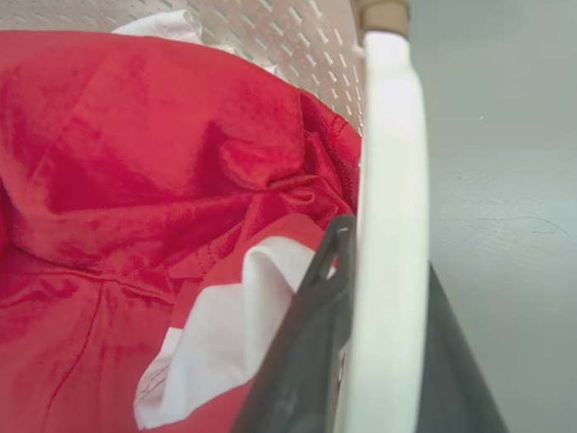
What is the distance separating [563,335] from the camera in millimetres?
184

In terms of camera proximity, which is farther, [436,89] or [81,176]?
[436,89]

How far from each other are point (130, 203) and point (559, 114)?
19.7 centimetres

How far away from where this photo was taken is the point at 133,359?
0.164 metres

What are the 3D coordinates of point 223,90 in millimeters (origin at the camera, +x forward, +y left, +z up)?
(143, 22, 42)

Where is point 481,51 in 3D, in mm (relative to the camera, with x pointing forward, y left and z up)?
(195, -100, 87)

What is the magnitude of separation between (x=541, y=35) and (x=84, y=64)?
8.04 inches

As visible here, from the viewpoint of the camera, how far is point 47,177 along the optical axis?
0.478ft

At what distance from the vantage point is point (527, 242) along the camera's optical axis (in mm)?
189

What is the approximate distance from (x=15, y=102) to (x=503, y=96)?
20.2cm

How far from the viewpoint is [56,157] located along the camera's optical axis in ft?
0.478

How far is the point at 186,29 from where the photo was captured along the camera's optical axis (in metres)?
0.163

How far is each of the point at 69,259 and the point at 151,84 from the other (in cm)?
6.7

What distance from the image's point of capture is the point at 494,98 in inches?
7.61

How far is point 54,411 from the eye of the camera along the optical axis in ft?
0.520

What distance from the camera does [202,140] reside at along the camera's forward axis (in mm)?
143

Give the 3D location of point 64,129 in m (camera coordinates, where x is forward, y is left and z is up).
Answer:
(0.145, 0.070, 0.028)

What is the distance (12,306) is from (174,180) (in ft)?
0.238
